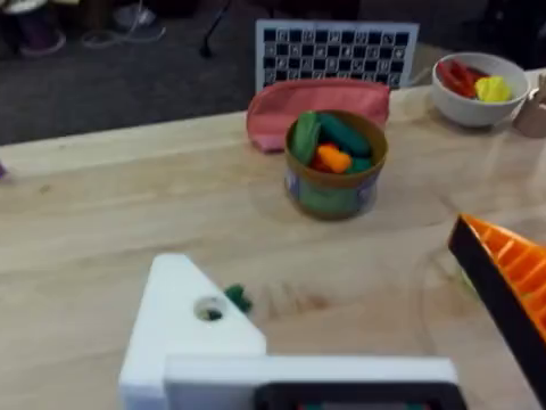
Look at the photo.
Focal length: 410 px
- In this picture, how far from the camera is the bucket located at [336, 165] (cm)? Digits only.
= 55.0
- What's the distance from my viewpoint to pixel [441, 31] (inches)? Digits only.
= 110.3
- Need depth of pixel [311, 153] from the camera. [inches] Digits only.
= 22.7
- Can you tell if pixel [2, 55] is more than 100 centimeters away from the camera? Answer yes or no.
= yes
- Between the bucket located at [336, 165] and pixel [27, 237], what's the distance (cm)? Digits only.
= 45.4
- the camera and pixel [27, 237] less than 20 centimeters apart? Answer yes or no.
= no
